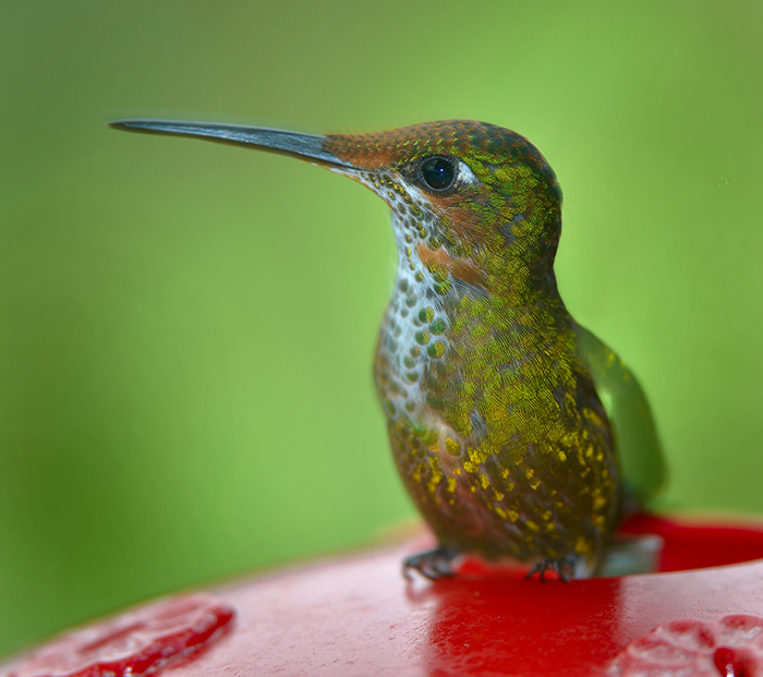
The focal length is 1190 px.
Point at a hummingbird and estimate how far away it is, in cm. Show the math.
Position in the image: (485, 351)
Edges: (380, 133), (590, 573)
Span in pixels = √((590 - 380)² + (573 - 133)²) = 488 px
Physical span ≈ 5.2 cm
Distance = focal length × physical span / span in pixels = 1190 × 5.2 / 488 = 12.7 cm
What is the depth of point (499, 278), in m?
0.125
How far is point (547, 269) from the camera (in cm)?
12.8
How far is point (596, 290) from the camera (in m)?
0.141
